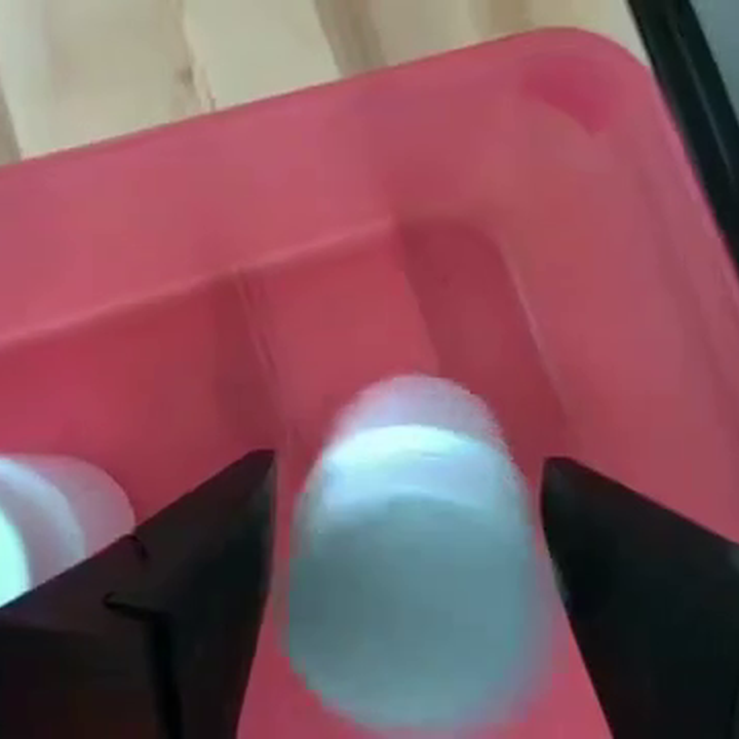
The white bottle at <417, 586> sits 1 in from the gripper's fingertips.
